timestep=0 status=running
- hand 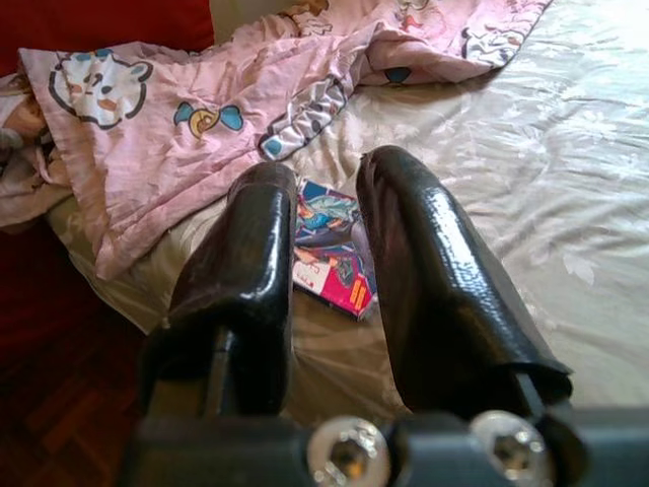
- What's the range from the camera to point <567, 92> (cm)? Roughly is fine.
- 67 cm
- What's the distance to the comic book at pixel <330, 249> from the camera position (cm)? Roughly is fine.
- 47 cm
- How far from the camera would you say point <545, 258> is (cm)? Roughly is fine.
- 44 cm
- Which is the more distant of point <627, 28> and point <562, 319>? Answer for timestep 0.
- Point <627, 28>
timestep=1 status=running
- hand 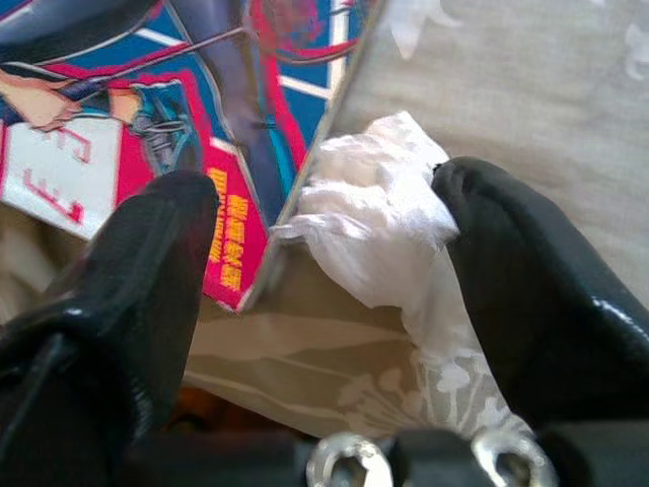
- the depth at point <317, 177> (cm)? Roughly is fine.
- 12 cm
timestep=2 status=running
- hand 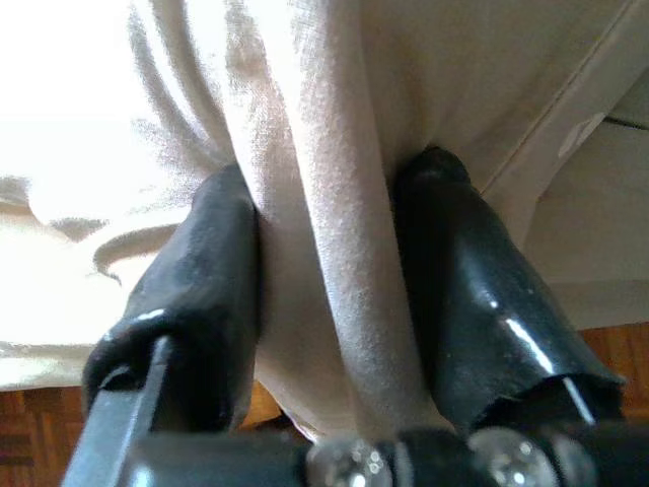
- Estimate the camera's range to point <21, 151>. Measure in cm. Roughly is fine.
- 11 cm
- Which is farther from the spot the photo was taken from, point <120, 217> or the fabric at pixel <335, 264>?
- Point <120, 217>
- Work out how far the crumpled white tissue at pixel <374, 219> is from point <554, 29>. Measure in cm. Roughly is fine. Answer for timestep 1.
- 8 cm
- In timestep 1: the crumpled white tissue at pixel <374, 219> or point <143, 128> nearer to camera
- The crumpled white tissue at pixel <374, 219>
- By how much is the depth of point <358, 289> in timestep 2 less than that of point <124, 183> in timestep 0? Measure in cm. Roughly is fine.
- 53 cm
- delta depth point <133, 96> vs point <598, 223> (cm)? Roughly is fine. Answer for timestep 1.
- 2 cm
